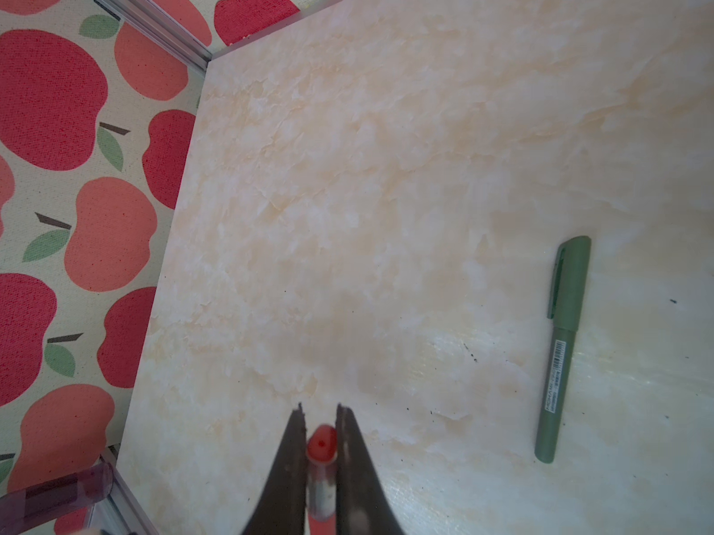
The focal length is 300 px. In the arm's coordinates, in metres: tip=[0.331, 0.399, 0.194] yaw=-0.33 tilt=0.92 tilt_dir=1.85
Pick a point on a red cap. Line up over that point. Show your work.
Red cap: pixel (322, 441)
Where the gripper would land: (455, 368)
Error right in the picture ~ 0.005 m (measured in the arm's xy plane; from this camera angle, the point appears left of the landing spot)
Error up in the picture ~ -0.002 m
Picture right, in the arm's axes = (cos(yaw), sin(yaw)) = (cos(-0.33), sin(-0.33)) = (0.946, -0.324)
Picture up, in the arm's axes = (-sin(yaw), cos(yaw)) = (0.324, 0.946)
Move = error right * picture right + error up * picture up = 0.005 * (0.946, -0.324) + (-0.002) * (0.324, 0.946) = (0.004, -0.004) m
New position = tip + move = (0.331, 0.399) + (0.004, -0.004) = (0.335, 0.395) m
Distance to move = sqrt(0.004**2 + (-0.004)**2) = 0.006 m
Lined up already (within 0.02 m)? 0.006 < 0.02, so yes
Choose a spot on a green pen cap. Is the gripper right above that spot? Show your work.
Green pen cap: pixel (572, 255)
Where the gripper would land: (455, 368)
Error right in the picture ~ 0.083 m
Error up in the picture ~ 0.072 m
Picture right, in the arm's axes = (cos(yaw), sin(yaw)) = (cos(-0.33), sin(-0.33)) = (0.946, -0.324)
Picture up, in the arm's axes = (-sin(yaw), cos(yaw)) = (0.324, 0.946)
Move = error right * picture right + error up * picture up = 0.083 * (0.946, -0.324) + 0.072 * (0.324, 0.946) = (0.102, 0.041) m
New position = tip + move = (0.331, 0.399) + (0.102, 0.041) = (0.433, 0.440) m
Distance to move = sqrt(0.102**2 + 0.041**2) = 0.110 m
Lined up (within 0.02 m)? 0.110 >= 0.02, so no
